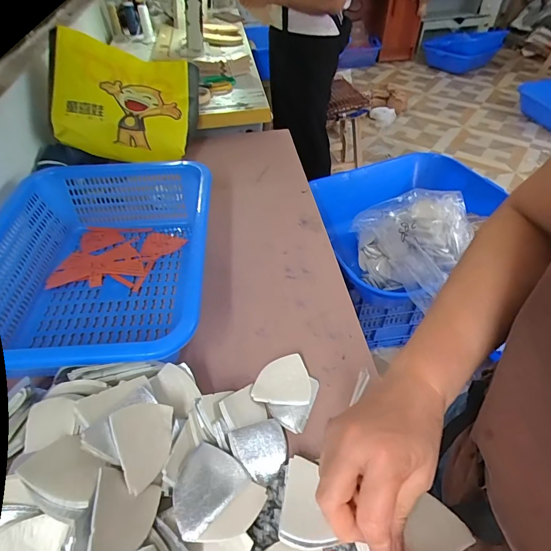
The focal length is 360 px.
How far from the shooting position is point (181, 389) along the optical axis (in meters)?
0.46

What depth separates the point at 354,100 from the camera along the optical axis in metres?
1.58

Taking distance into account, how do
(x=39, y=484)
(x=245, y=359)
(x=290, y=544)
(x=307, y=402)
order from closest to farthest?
(x=39, y=484) → (x=290, y=544) → (x=307, y=402) → (x=245, y=359)

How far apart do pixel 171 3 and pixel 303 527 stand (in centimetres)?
168.1

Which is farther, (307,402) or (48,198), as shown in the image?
(48,198)

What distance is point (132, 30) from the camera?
1.40 m

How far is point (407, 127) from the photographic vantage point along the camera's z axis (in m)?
2.49

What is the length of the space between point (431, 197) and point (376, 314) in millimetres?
446

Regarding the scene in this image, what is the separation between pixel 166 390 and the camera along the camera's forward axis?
452 mm

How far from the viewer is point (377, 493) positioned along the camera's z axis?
0.739 feet

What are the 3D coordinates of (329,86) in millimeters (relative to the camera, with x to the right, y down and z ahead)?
(227, -792, 1501)

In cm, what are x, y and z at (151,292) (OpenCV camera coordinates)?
(-21.6, 2.9, 62.5)

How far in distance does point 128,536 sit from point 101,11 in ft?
5.29

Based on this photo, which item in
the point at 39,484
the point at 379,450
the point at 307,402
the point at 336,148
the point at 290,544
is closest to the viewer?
the point at 379,450

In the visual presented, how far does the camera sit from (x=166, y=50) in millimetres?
1222

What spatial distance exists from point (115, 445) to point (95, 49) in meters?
0.78

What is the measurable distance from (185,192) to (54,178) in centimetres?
23.8

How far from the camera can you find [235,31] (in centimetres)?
135.0

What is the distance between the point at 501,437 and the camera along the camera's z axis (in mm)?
237

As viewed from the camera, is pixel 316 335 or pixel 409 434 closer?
pixel 409 434

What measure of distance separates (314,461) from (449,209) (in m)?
0.71

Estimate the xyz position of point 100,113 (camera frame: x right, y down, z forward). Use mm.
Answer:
(-372, -344, 762)

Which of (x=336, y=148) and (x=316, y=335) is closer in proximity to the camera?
(x=316, y=335)
